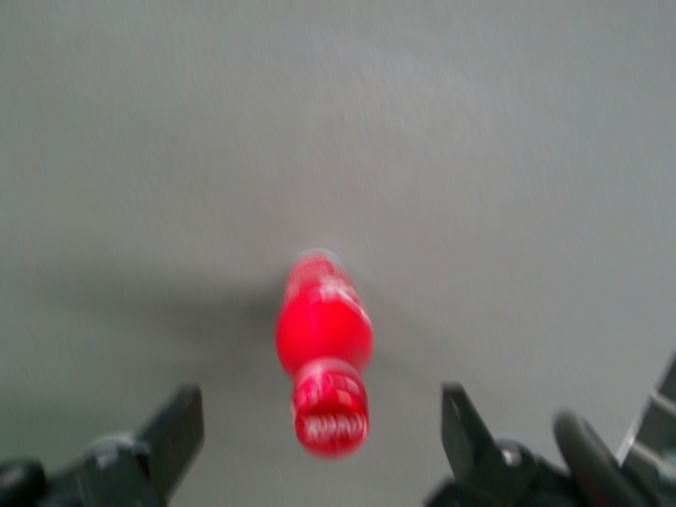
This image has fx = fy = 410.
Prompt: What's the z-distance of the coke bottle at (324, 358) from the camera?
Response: About 16.8 cm

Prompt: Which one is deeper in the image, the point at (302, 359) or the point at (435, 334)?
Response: The point at (435, 334)

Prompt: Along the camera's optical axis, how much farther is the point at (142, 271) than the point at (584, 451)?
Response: About 18.4 cm

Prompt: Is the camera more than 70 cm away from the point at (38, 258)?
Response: No

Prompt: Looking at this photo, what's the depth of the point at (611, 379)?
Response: About 35.3 cm

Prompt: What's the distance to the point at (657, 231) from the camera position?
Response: About 32.9 cm

